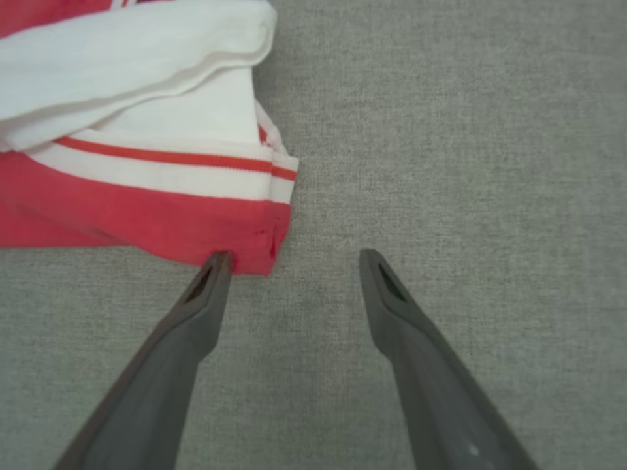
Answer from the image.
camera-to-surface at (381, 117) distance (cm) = 12.3
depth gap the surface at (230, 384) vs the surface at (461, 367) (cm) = 3.9
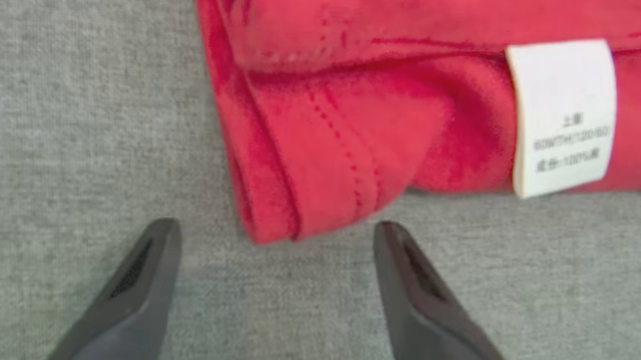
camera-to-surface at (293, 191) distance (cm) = 9.2
